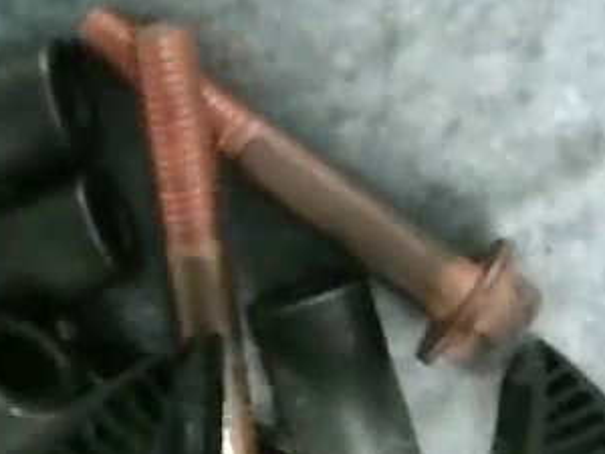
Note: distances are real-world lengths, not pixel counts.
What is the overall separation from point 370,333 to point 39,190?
0.050m

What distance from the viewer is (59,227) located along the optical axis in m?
0.122

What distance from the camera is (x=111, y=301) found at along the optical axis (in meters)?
0.138

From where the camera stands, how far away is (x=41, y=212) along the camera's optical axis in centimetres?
12.3

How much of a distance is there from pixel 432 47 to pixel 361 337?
42mm

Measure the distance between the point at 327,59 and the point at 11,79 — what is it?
0.142 ft

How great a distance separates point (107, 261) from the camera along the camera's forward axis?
4.80 inches

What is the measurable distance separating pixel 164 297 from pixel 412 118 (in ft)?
0.150

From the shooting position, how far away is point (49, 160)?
0.122 meters

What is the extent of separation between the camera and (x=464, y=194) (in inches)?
5.12

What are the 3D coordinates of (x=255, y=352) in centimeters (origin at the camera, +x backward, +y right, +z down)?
(-13.7, -0.7, 1.9)

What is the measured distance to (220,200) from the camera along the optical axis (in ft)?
0.434

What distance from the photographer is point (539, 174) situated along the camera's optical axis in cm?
12.9

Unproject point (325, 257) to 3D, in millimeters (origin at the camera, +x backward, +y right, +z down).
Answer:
(-134, 3, 4)

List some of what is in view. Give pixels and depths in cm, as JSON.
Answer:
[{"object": "black sleeve", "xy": [341, 402], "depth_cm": 12.5}, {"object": "bolt", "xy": [190, 251], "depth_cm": 12.6}]
